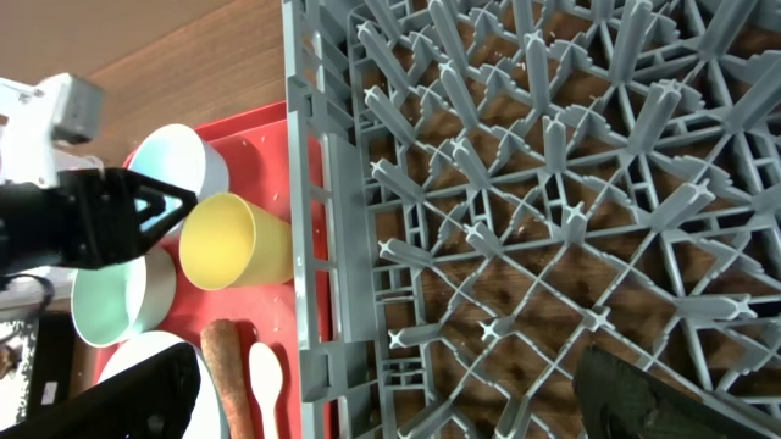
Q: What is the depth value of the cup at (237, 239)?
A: 13.5 inches
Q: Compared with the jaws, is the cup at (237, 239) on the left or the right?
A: Left
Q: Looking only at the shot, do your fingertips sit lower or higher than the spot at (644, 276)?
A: Lower
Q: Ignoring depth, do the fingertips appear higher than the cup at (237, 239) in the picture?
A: No
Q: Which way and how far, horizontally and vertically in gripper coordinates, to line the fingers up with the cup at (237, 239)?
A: 5.1 inches left / 3.4 inches down
